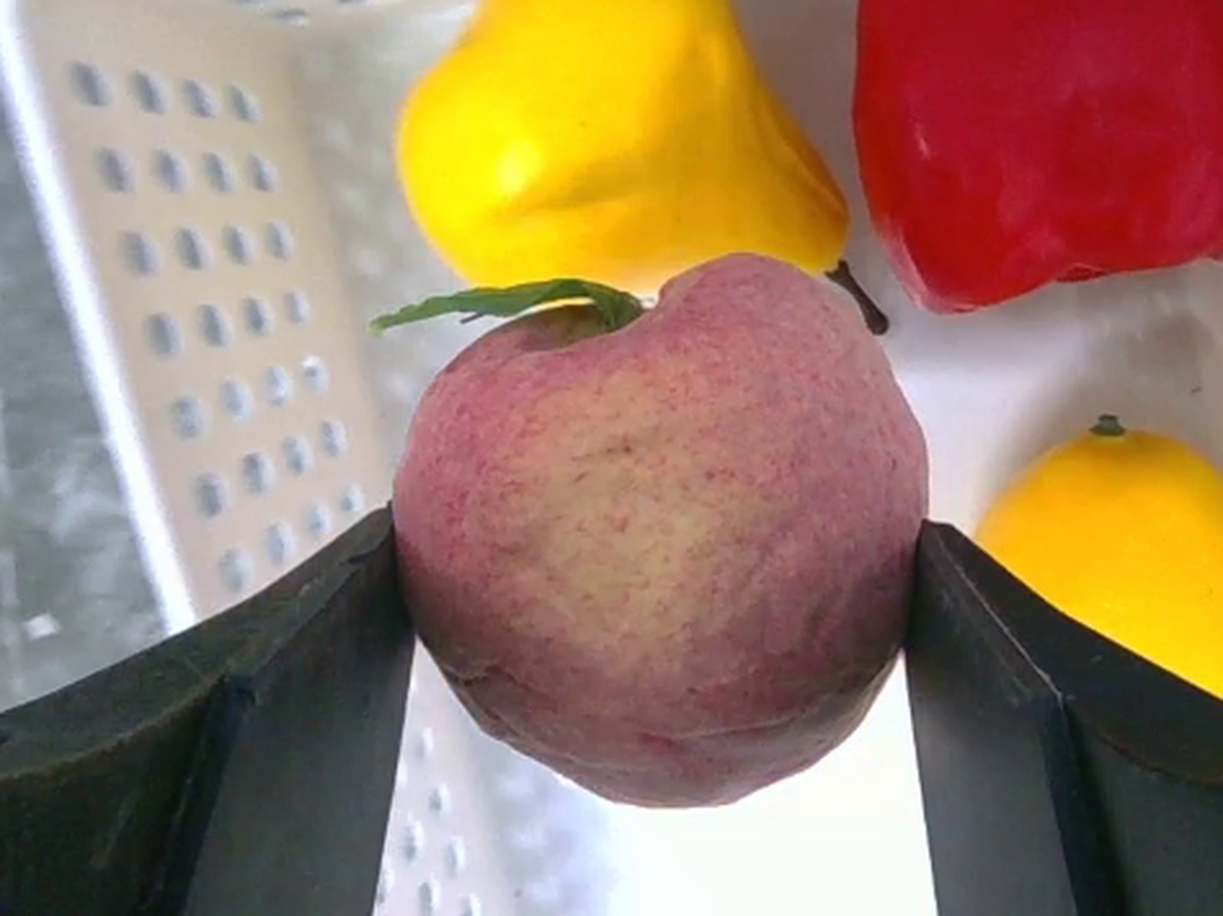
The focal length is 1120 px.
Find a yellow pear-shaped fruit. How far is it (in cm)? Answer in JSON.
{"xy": [610, 161], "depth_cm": 19.2}
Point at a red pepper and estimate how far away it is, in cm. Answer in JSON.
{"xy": [1072, 138], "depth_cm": 17.7}
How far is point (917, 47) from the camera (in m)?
0.185
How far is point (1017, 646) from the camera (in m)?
0.097
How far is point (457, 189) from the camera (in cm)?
19.6
